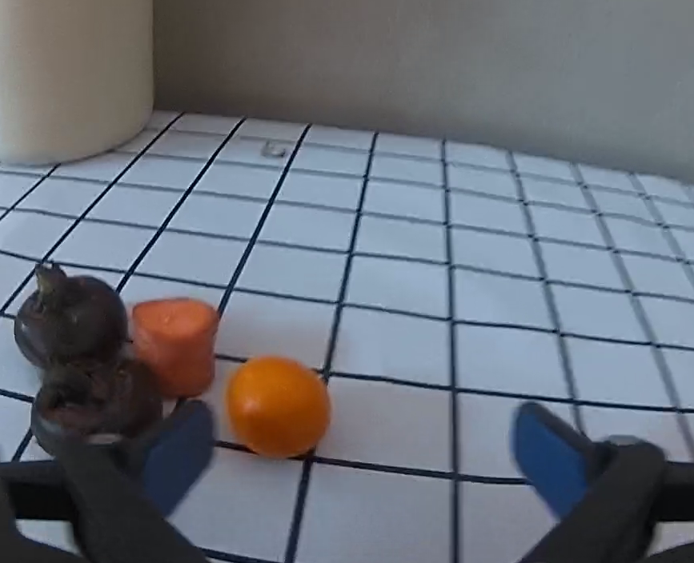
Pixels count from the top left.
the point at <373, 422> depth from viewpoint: 8 in
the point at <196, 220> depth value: 12 in
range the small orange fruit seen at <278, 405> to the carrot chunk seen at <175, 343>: 2 in
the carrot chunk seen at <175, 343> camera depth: 8 in
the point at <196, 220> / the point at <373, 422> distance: 6 in
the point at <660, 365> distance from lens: 9 in
